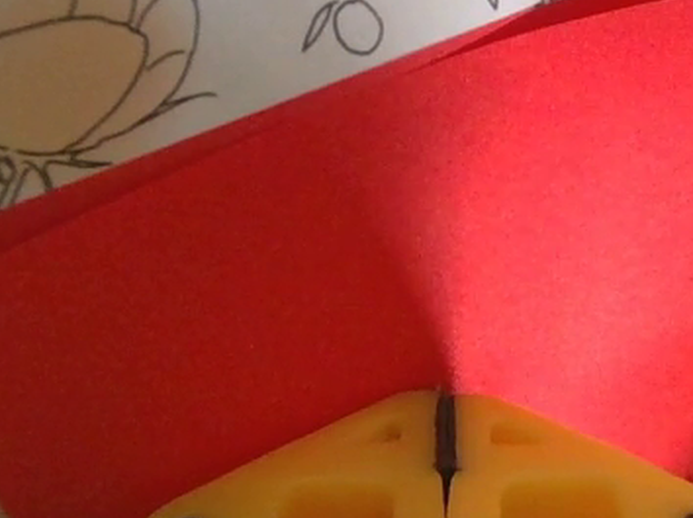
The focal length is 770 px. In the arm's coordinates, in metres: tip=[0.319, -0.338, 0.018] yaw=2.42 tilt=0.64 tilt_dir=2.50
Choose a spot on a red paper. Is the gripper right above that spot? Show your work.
Red paper: pixel (521, 212)
Going straight down, the gripper lands at: (434, 423)
Gap right in the picture ≈ 0.010 m
Gap up in the picture ≈ 0.028 m
Picture right, in the arm's axes = (cos(yaw), sin(yaw)) = (cos(2.42), sin(2.42)) = (-0.751, 0.661)
Picture up, in the arm's axes = (-sin(yaw), cos(yaw)) = (-0.661, -0.751)
Move = gap right × picture right + gap up × picture up = 0.010 × (-0.751, 0.661) + 0.028 × (-0.661, -0.751) = (-0.026, -0.014) m
New position = tip + move = (0.319, -0.338) + (-0.026, -0.014) = (0.293, -0.352) m
Length of the move = √((-0.026)² + (-0.014)²) = 0.030 m
Lined up (within 0.02 m)? 0.030 ≥ 0.02, so no
